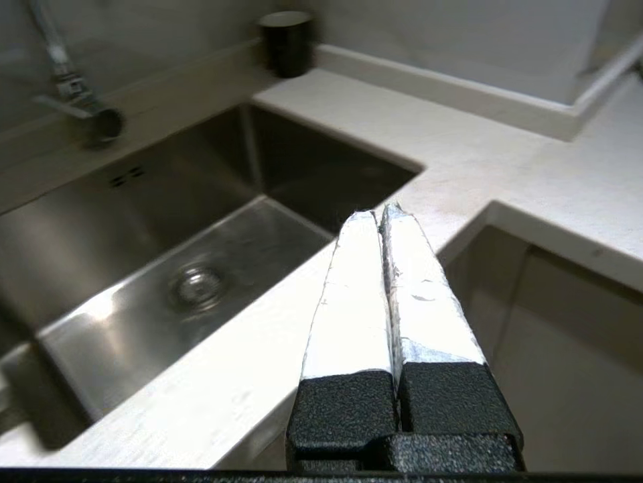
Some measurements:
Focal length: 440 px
Please tell me whether the sink at (131, 222) or pixel (625, 376) is farther from the camera.
[A] pixel (625, 376)
[B] the sink at (131, 222)
B
Pixel (431, 86) and pixel (252, 208): which one is nearer to the camera?
[A] pixel (252, 208)
[B] pixel (431, 86)
B
How far apart, point to point, are the sink at (131, 222) and pixel (104, 391)?
[A] 12 centimetres
[B] 27 centimetres
[C] 8 centimetres
[D] 18 centimetres
B
How far off is pixel (124, 152) from whoever took this picture?
[A] 67 centimetres
[B] 35 centimetres
A
Find the distance between pixel (493, 86) and the camera.
[A] 121 centimetres
[B] 232 centimetres
[C] 63 centimetres
[D] 444 centimetres
C
Give an estimate of the distance between pixel (124, 111) and pixel (493, 86).
[A] 58 centimetres
[B] 35 centimetres
A
